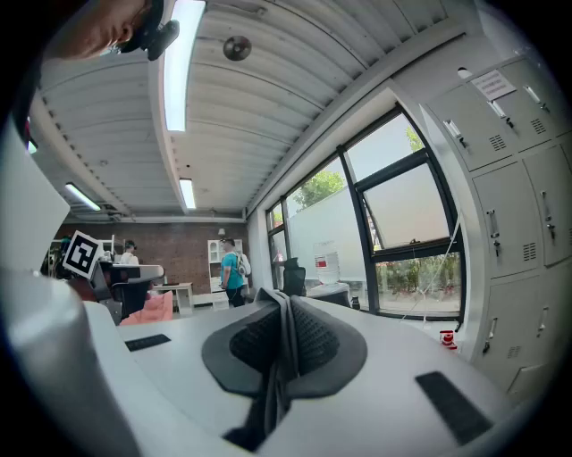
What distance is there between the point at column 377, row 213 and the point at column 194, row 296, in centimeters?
Approx. 499.8 centimeters.
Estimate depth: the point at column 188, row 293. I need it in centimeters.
Approx. 313.2 centimeters.
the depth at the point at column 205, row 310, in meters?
Approx. 3.333 meters.
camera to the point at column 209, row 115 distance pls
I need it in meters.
Approx. 1.295 meters.
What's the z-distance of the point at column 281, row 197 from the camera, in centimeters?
Approx. 325.8 centimeters.
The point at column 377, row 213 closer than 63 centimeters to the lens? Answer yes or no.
No.
